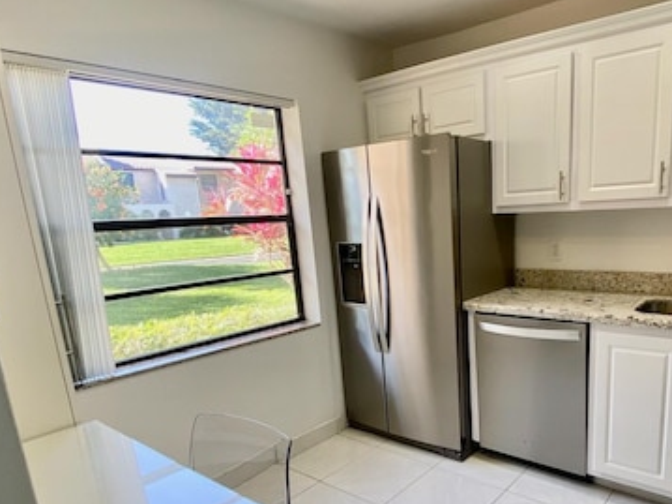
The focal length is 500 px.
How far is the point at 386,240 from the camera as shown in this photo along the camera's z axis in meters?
2.82

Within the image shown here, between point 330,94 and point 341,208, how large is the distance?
2.30ft

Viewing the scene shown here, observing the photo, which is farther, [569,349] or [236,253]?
[236,253]

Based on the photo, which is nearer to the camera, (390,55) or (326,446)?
(326,446)

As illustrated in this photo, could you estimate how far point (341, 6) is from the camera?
115 inches

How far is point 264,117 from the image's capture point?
3.10m

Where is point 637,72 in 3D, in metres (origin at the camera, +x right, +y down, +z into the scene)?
(1.36, -0.80, 2.19)

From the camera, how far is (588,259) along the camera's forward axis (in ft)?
8.81

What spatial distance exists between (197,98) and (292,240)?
86 centimetres

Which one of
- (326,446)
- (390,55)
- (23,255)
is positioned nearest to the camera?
(23,255)

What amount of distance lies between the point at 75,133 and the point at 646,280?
271 cm

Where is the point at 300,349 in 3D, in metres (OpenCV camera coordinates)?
(-0.19, 0.60, 3.06)

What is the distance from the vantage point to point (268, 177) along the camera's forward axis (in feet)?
10.1

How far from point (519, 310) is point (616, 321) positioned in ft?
1.55

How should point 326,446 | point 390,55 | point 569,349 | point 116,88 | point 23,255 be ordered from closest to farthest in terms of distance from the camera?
1. point 23,255
2. point 569,349
3. point 116,88
4. point 326,446
5. point 390,55

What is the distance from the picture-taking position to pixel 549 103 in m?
2.49

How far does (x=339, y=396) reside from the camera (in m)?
3.26

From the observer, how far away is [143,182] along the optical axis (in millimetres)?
2615

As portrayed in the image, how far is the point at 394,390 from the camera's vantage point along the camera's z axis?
9.62 feet

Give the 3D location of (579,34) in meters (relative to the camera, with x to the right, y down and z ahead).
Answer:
(1.16, -1.01, 2.37)

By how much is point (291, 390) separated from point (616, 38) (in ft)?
8.12

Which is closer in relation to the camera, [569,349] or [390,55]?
[569,349]

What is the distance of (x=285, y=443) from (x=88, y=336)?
3.39ft
